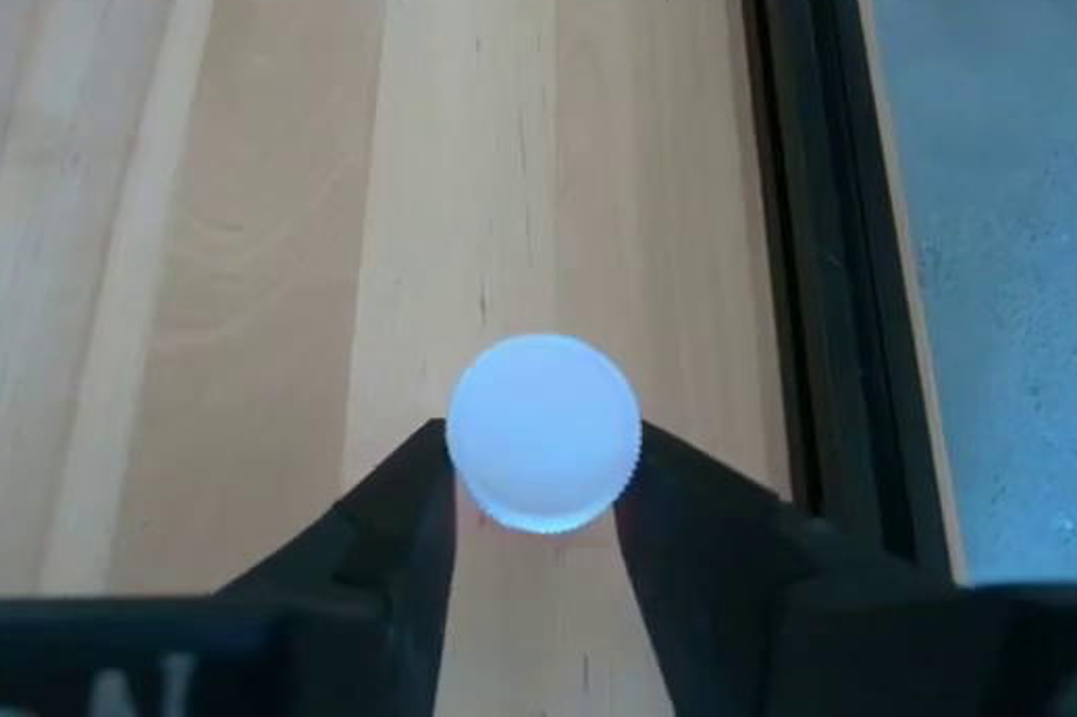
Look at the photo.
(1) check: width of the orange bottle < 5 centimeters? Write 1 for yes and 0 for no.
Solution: 1
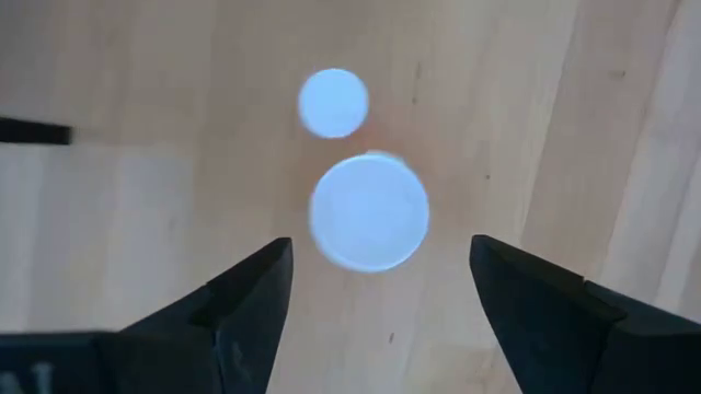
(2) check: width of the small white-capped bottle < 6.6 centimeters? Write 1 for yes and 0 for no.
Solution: 1
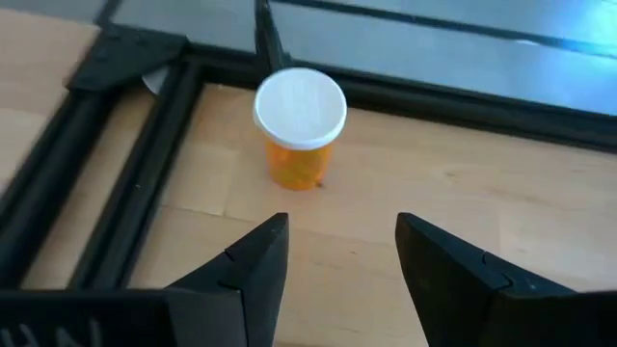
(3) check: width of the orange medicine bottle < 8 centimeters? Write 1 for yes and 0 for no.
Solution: 1
